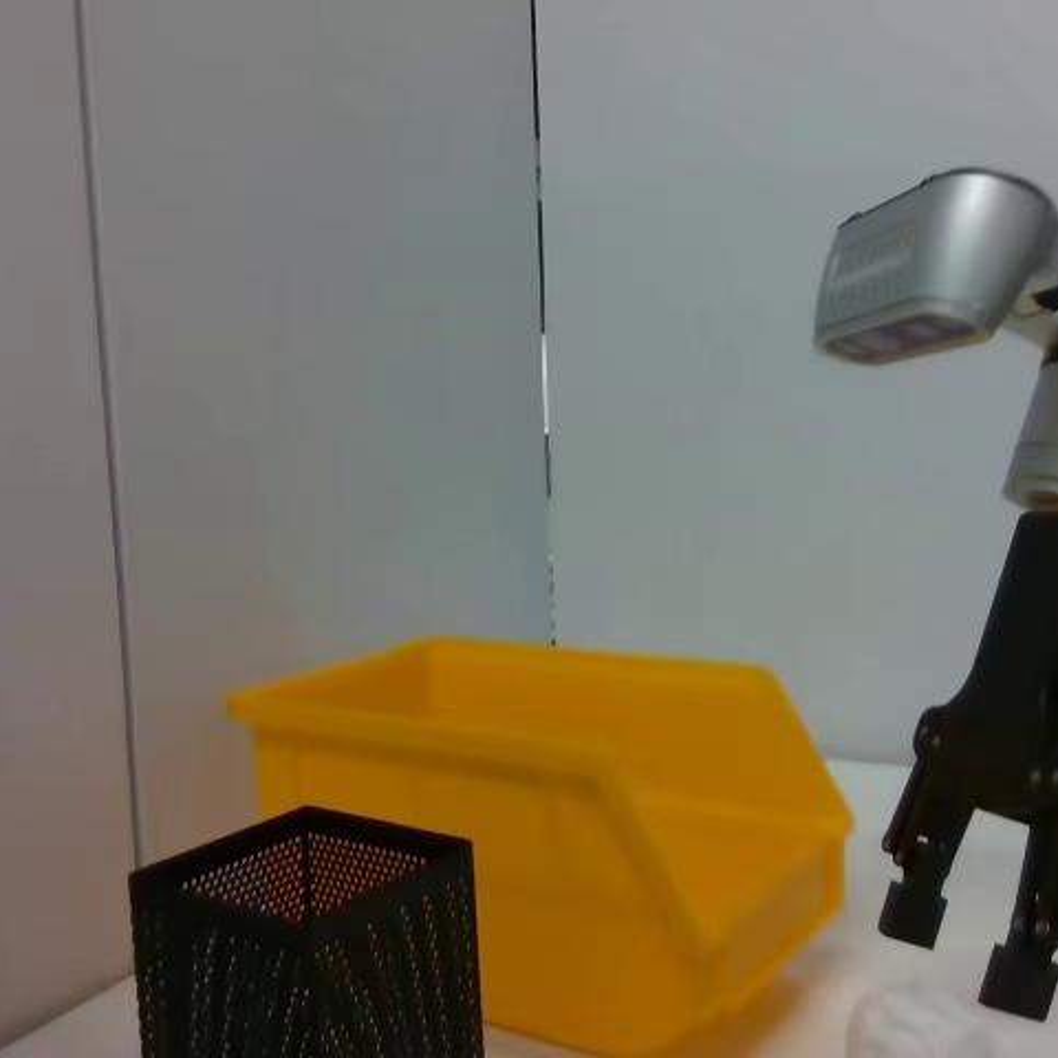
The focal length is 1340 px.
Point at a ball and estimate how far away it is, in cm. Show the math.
Position in the image: (915, 1028)
Edges: (851, 1019), (977, 1019)
Size in pixels = 977 - 851 = 126 px
Real size ≈ 3.9 cm
Distance from the camera = focal length * real size / size in pixels = 1340 * 3.9 / 126 = 41.5 cm
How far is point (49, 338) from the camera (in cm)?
53.7
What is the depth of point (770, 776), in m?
0.570
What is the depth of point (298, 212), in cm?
67.4
